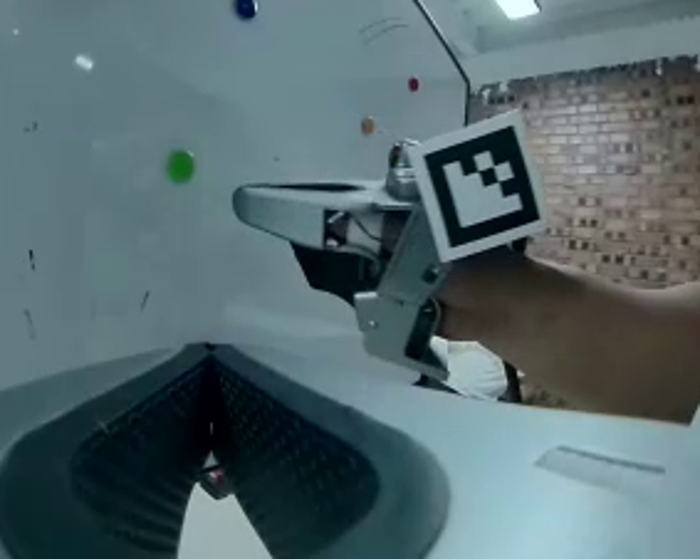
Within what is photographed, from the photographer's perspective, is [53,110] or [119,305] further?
[119,305]

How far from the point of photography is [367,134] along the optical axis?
0.609m

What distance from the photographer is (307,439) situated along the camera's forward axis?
7.7 centimetres

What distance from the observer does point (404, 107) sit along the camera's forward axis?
0.721m

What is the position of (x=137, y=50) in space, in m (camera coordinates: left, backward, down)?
(0.174, -0.241, -0.193)

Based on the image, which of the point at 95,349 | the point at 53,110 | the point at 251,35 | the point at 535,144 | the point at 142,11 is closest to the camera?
the point at 53,110

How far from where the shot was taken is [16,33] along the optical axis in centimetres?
15.2

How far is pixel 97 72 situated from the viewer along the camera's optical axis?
0.714 ft

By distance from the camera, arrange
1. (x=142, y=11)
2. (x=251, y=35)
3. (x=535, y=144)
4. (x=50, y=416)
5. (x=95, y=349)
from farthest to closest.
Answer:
(x=535, y=144) → (x=251, y=35) → (x=95, y=349) → (x=142, y=11) → (x=50, y=416)

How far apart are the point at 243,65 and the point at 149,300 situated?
0.272 m

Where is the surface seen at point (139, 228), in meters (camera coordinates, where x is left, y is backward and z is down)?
(0.184, -0.296, -0.039)

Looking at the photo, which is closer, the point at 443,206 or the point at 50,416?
the point at 50,416

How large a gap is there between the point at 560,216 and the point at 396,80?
2035 millimetres

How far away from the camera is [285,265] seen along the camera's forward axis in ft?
1.623

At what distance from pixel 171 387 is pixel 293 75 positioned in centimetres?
43.8

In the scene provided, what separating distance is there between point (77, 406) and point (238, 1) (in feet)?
1.370

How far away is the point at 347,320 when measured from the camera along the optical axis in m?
0.680

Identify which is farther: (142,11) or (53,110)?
(142,11)

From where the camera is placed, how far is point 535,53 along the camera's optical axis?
7.724 ft

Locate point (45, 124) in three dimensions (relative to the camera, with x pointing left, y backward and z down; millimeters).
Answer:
(221, -196, -106)

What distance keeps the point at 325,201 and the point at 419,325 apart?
100 mm

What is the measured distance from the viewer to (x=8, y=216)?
0.635 feet

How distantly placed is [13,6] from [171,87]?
159 mm
